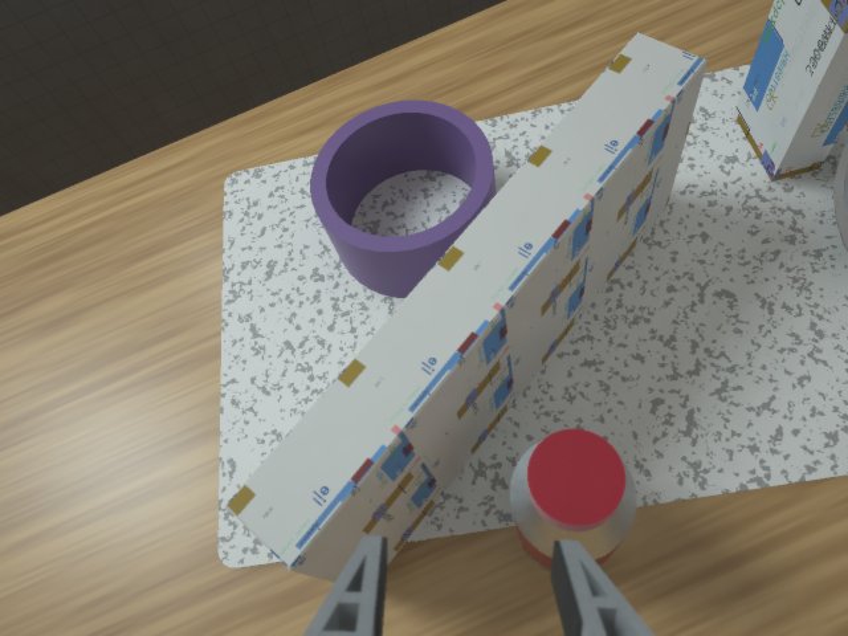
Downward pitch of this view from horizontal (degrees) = 63
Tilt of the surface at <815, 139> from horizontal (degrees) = 90
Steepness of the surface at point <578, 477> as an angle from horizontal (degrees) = 0
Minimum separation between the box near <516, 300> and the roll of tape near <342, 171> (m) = 0.03
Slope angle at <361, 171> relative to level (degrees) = 90
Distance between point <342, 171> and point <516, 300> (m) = 0.16
